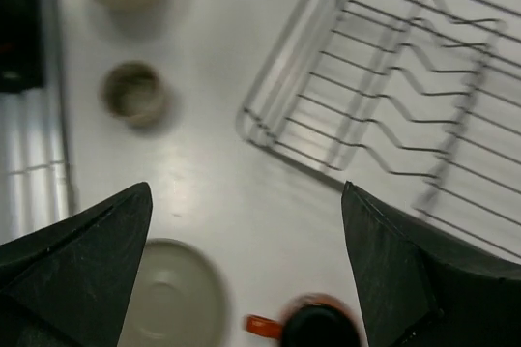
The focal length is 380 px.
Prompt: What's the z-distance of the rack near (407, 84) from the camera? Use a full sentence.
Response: The z-distance from the camera to the rack is 44.1 centimetres.

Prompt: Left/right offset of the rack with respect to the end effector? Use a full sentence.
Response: The arm's lateral step to align the jaws with the rack is 17.6 centimetres to the right.

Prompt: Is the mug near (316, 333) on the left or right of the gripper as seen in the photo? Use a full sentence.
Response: The mug near (316, 333) is positioned to the gripper's right.

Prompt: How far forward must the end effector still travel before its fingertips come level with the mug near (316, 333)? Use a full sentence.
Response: In the gripper's forward direction, the gap from the tips to the mug near (316, 333) measures 0.7 centimetres.

